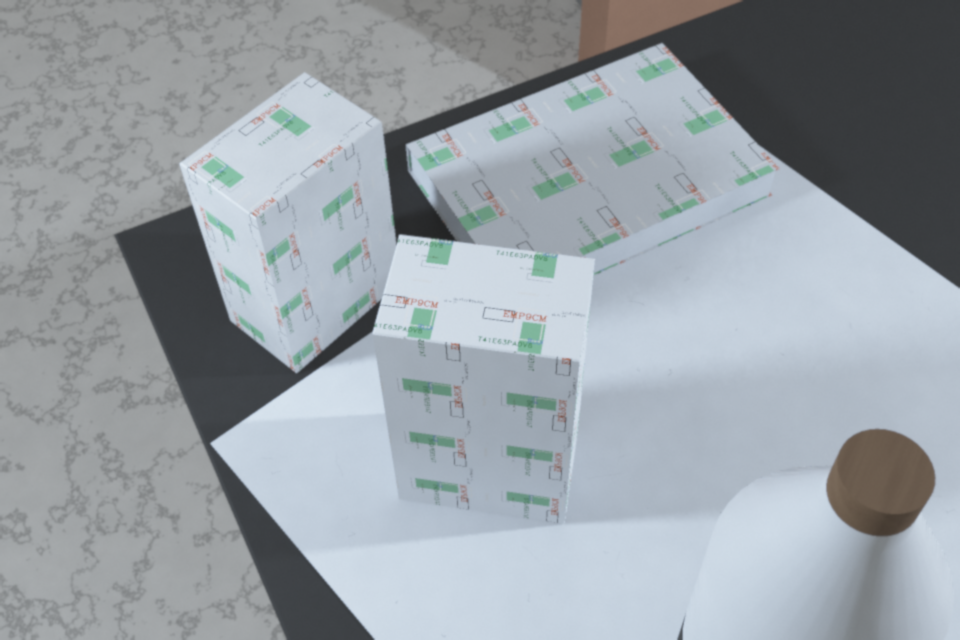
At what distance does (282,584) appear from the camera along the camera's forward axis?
2.231 ft

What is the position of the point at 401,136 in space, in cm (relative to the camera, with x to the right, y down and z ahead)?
(-5.9, -13.8, 88.7)

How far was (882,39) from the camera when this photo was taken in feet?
3.084

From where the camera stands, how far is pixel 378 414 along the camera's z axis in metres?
0.744

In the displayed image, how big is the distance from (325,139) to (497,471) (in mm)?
212

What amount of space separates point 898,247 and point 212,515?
3.963 ft

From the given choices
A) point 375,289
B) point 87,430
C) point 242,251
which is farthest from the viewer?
point 87,430

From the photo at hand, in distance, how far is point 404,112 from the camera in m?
2.231

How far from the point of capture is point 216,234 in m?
0.698

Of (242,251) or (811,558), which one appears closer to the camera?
(811,558)

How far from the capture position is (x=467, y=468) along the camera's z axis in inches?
26.04

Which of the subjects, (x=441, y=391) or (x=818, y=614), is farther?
(x=441, y=391)

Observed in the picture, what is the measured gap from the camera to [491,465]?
0.654m

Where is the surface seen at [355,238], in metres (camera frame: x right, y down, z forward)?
(-0.077, -0.050, 0.729)

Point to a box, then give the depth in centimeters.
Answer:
(296, 217), 66.8 centimeters

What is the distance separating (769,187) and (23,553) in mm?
1314

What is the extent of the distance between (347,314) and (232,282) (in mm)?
80

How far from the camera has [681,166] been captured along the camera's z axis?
0.824 meters
